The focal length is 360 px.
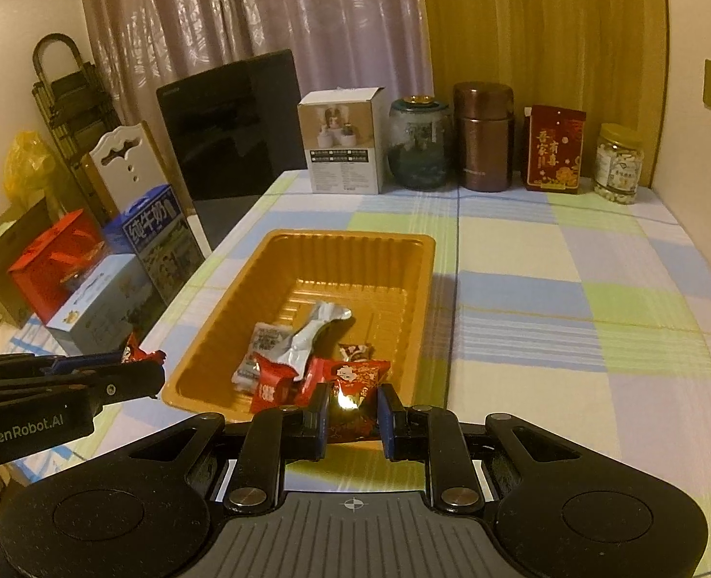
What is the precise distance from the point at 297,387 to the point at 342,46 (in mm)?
1498

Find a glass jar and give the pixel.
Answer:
(420, 143)

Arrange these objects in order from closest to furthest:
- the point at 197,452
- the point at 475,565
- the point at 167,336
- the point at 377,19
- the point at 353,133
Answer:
1. the point at 475,565
2. the point at 197,452
3. the point at 167,336
4. the point at 353,133
5. the point at 377,19

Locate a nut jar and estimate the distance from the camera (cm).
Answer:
(618, 164), 50.9 cm

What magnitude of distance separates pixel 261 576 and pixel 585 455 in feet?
0.22

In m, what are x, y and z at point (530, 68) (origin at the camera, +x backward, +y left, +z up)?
(-0.534, -0.331, 0.421)

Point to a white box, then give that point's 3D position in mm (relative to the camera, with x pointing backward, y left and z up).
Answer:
[342, 143], at (-604, 22, 258)

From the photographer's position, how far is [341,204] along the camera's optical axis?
0.64m

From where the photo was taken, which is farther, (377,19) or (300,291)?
(377,19)

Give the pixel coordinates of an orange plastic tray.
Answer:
[277, 251]

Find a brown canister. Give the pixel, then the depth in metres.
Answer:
(482, 138), 0.568 metres

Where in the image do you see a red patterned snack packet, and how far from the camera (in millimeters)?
(357, 382), 143 millimeters

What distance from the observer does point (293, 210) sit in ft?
2.12

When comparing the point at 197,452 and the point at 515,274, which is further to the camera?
the point at 515,274

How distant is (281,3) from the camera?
3.956 ft

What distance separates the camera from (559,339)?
35.0 cm

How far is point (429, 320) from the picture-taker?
1.325 ft

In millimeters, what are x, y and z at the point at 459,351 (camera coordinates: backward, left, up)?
(-363, -108, -64)

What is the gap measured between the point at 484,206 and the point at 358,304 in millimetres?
310

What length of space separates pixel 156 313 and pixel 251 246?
484 millimetres

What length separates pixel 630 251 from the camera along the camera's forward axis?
1.458 feet

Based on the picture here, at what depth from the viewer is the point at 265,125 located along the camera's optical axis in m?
0.82

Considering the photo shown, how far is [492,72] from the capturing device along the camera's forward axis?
0.56m
